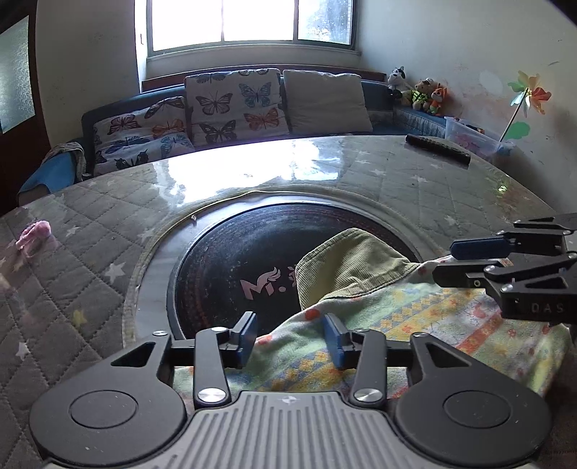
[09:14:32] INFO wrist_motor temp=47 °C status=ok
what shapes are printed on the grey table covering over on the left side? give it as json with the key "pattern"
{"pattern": "stars"}
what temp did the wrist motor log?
the wrist motor logged 47 °c.
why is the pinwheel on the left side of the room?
it's actually on the right side of the room, not the left.
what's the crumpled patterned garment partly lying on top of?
it's partly lying on a round black mat on the table.
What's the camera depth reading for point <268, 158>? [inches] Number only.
16.7
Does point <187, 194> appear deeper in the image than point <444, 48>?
No
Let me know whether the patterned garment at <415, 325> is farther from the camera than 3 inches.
Yes
